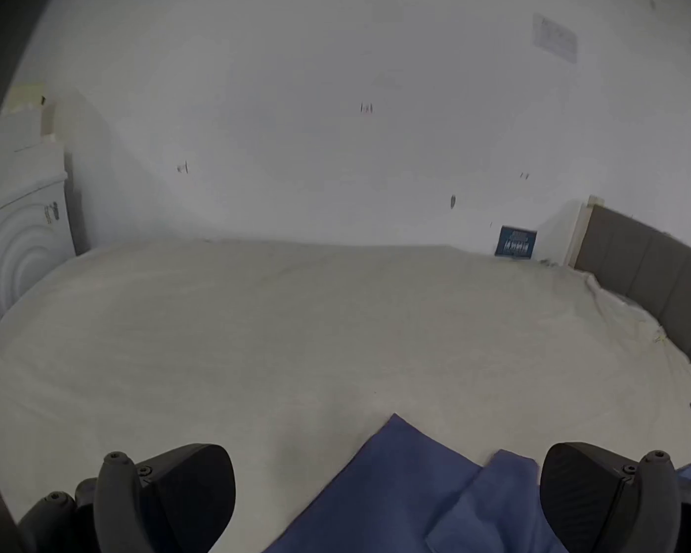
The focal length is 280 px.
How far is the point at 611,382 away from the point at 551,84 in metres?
1.033

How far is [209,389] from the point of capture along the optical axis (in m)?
0.346

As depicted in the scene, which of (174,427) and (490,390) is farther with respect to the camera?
(490,390)

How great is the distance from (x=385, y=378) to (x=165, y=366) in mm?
348

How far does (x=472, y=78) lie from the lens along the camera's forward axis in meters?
0.734

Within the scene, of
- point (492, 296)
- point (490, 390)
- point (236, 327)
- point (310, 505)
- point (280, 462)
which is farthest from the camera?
point (492, 296)

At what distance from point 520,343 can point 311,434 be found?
1.380 feet

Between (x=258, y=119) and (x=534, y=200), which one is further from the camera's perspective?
(x=534, y=200)

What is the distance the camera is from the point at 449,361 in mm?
420

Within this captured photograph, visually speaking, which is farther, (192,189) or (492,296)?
(192,189)

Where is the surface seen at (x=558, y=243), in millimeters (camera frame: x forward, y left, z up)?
(959, -894, 168)

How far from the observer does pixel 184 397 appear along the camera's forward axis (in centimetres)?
32.7

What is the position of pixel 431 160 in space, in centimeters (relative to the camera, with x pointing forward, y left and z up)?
(86.9, -27.5, 39.9)

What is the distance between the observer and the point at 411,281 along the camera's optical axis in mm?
686

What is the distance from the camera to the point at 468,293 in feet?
2.107

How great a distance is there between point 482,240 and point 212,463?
1.088 meters

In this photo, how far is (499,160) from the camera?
33.39 inches

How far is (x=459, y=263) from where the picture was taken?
827 millimetres

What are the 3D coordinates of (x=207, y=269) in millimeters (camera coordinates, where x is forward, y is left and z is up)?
(694, 366, 25)

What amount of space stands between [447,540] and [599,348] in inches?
21.27

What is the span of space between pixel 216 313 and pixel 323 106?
0.699m

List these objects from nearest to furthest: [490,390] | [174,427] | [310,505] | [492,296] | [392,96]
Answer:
1. [310,505]
2. [174,427]
3. [490,390]
4. [492,296]
5. [392,96]

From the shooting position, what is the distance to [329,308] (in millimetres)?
551
